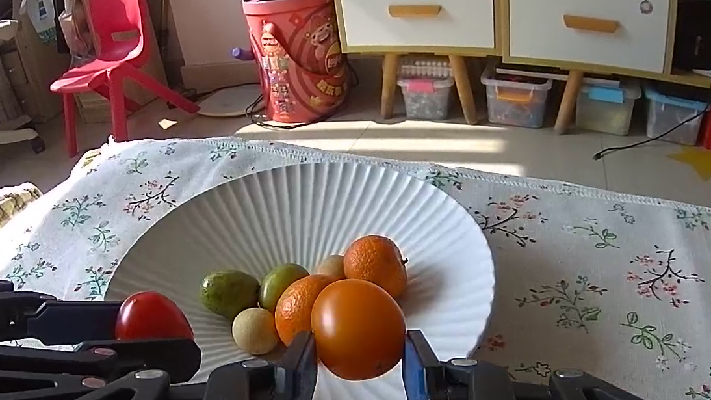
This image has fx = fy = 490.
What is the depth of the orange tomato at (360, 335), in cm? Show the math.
True size ≈ 3.0 cm
Endpoints: (347, 279), (371, 377)
Size in pixels = √((371 - 347)² + (377 - 279)²) = 101 px
Depth = focal length × true size / size in pixels = 490 × 3.0 / 101 = 14.6 cm
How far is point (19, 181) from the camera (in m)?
1.313
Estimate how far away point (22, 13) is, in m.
1.429
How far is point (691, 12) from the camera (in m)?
0.781
